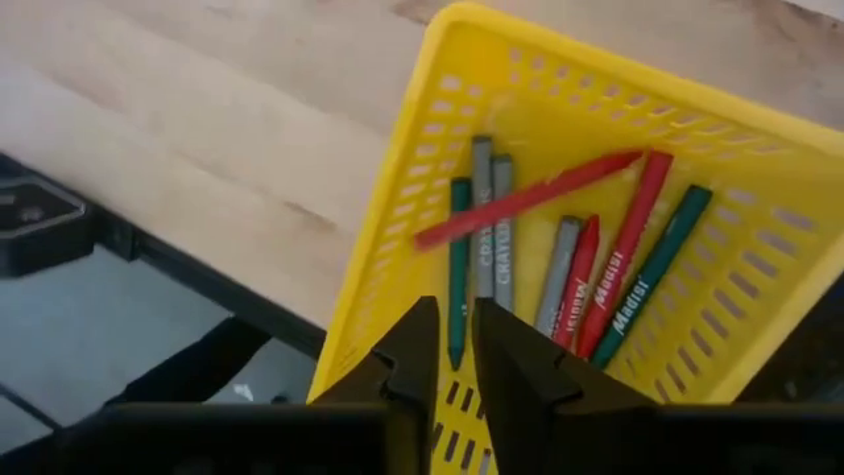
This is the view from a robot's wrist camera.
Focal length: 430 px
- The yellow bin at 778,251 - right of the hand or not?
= Yes
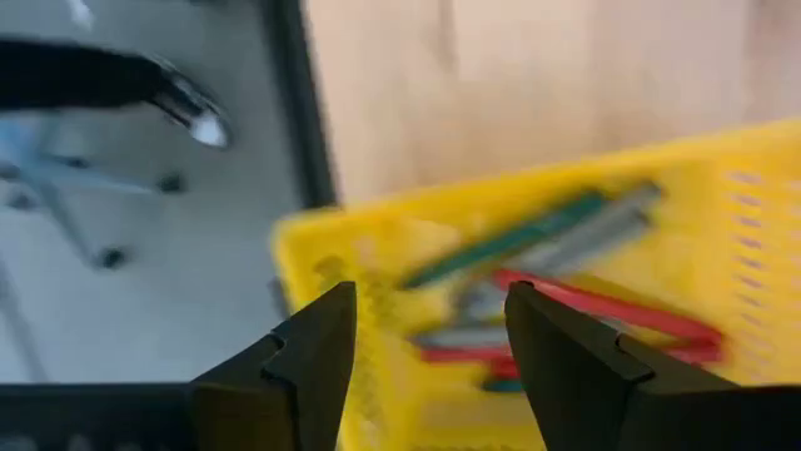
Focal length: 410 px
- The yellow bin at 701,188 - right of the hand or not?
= Yes
